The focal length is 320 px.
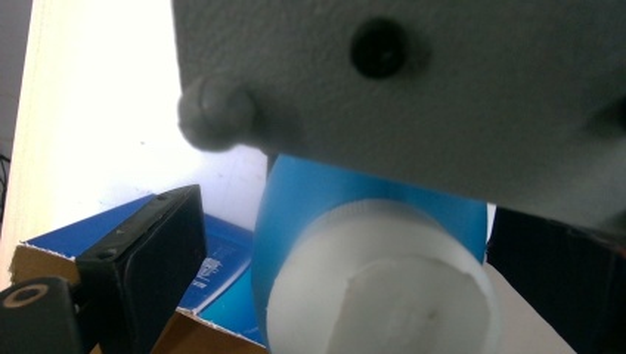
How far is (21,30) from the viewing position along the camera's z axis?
1.345 ft

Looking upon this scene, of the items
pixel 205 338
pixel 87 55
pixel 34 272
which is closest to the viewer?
pixel 34 272

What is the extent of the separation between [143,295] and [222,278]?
0.730 ft

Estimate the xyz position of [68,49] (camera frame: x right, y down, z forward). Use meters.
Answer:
(-0.287, -0.151, 0.373)

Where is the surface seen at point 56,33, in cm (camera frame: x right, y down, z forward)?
(-29.9, -16.8, 37.1)

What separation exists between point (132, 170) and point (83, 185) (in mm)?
73

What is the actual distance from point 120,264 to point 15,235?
54.1cm

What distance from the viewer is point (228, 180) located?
1.234 ft

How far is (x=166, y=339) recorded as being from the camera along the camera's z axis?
1.020 feet

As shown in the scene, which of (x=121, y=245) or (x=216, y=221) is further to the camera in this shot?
(x=216, y=221)

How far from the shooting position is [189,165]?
37.8 centimetres

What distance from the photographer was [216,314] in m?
0.233

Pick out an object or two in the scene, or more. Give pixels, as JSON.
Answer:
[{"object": "white cap", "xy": [377, 288]}]

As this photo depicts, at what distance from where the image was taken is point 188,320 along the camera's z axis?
0.341m

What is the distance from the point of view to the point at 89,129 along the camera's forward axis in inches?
15.13

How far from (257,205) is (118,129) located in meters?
0.189

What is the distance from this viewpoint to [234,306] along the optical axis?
248 mm

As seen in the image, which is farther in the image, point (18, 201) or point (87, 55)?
point (18, 201)
